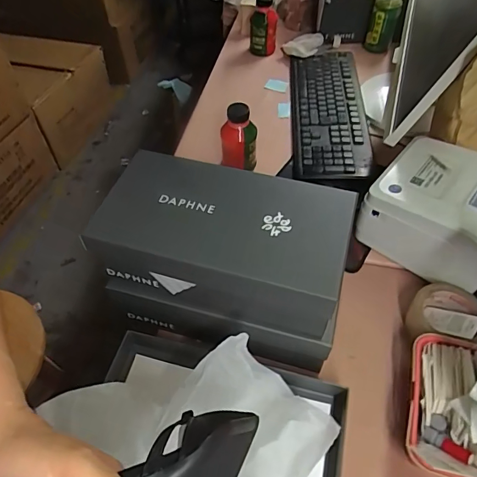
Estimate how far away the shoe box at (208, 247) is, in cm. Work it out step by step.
Opposite edges: (88, 223), (344, 273)
Actual span ≈ 33.1 cm
Span in pixels = √((344 − 88)² + (273 − 223)²) = 261 px
Focal length ≈ 410 px
Distance = focal length × actual span ÷ span in pixels = 410 × 33.1 ÷ 261 = 52.0 cm
